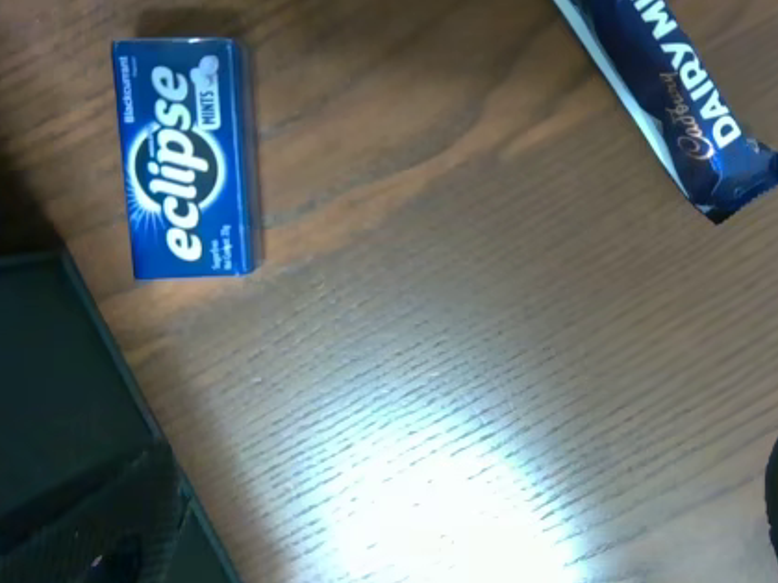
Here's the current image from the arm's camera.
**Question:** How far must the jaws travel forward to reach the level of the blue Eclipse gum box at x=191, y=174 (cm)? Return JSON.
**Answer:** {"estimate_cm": 11.7}

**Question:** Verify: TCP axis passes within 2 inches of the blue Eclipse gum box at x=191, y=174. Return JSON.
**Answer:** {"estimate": false}

